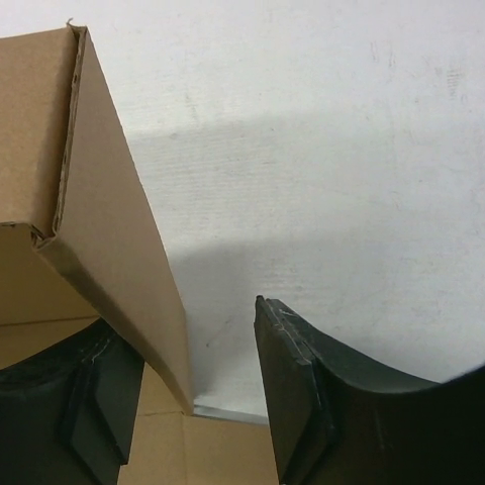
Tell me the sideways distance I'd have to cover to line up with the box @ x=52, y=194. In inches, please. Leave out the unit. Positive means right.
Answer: -1.2
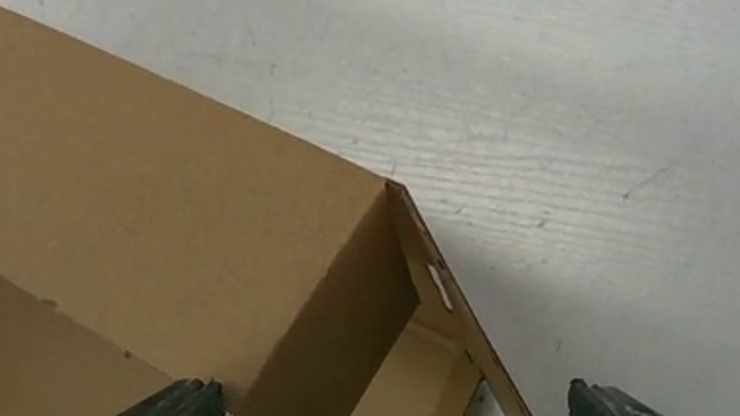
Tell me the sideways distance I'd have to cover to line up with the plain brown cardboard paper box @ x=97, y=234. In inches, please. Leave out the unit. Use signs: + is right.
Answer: -2.4
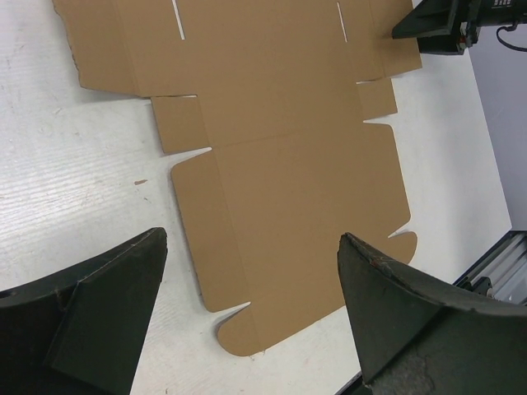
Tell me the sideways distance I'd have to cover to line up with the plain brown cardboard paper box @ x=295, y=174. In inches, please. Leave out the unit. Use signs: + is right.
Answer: 1.8
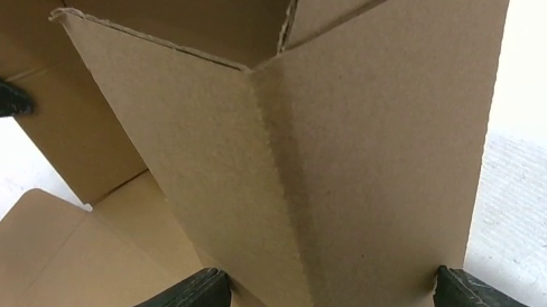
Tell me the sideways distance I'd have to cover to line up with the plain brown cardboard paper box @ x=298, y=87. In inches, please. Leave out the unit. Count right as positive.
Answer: -0.1
